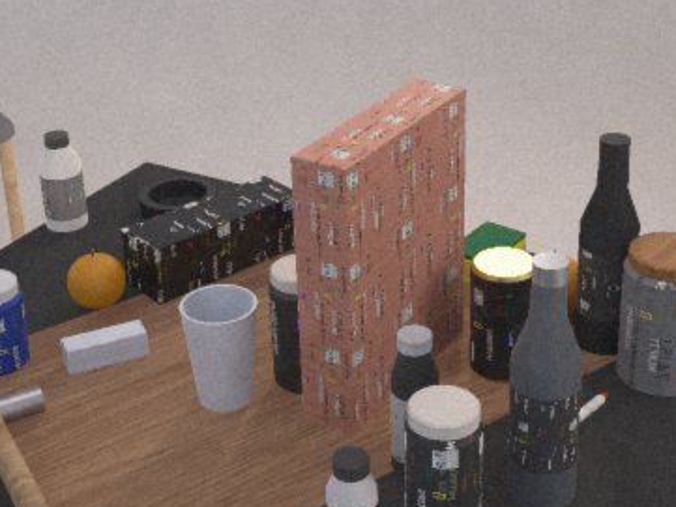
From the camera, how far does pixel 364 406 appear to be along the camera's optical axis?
4.103 feet

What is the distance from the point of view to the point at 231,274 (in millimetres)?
1527

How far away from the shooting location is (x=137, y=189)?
1.740 m

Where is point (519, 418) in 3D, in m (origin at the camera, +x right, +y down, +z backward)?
(0.153, 0.139, -1.115)

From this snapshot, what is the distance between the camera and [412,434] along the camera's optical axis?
1047 millimetres

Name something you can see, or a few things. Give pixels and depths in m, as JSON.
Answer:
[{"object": "hammer", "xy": [17, 479], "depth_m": 1.168}, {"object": "jar", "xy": [442, 474], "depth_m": 1.044}, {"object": "box", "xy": [377, 246], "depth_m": 1.196}]

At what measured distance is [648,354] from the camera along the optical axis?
4.152 feet

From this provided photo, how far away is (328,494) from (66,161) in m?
0.701

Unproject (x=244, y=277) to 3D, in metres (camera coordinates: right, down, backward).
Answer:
(-0.109, 0.028, -1.522)

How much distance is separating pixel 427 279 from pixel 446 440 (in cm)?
29.4

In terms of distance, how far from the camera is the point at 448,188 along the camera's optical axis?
4.239ft

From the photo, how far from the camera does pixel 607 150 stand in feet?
4.153

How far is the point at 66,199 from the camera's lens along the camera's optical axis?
1.619 m

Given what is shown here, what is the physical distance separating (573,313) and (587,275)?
0.089 m
